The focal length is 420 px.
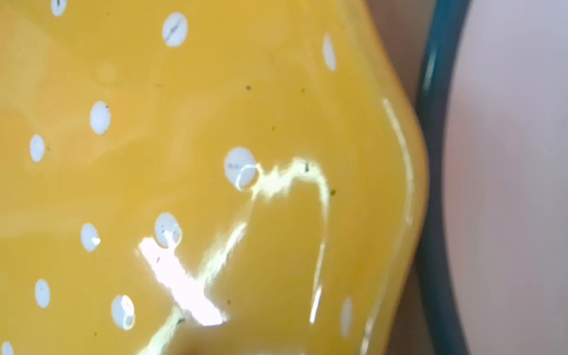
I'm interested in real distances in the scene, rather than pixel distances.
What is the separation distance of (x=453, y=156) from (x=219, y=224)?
0.052 metres

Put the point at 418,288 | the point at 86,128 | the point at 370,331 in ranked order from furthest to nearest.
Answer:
the point at 86,128, the point at 418,288, the point at 370,331

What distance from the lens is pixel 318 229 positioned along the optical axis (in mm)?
87

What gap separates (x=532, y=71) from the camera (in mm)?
76

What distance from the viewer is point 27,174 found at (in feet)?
0.430

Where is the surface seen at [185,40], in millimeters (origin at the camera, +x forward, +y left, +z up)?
(97, 24, 31)

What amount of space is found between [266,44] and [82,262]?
85 mm

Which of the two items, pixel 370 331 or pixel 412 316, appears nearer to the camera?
pixel 370 331

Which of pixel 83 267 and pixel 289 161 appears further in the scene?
pixel 83 267

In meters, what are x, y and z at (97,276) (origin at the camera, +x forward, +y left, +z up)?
(0.121, 0.057, -0.028)

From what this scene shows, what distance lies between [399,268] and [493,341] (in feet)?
0.112

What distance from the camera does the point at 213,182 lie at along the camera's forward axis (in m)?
0.098

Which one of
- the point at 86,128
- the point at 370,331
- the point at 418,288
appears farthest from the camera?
the point at 86,128

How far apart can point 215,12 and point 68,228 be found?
79 millimetres

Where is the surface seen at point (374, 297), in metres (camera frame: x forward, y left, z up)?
(0.072, -0.014, -0.018)

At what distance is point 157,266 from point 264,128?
0.156ft

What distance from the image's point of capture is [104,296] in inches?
4.72

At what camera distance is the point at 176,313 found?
4.24 inches

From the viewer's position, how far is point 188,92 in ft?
0.324

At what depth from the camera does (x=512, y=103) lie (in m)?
0.079

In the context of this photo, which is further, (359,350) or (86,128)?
(86,128)

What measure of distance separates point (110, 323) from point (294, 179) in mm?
74

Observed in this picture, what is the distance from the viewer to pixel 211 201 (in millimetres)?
99
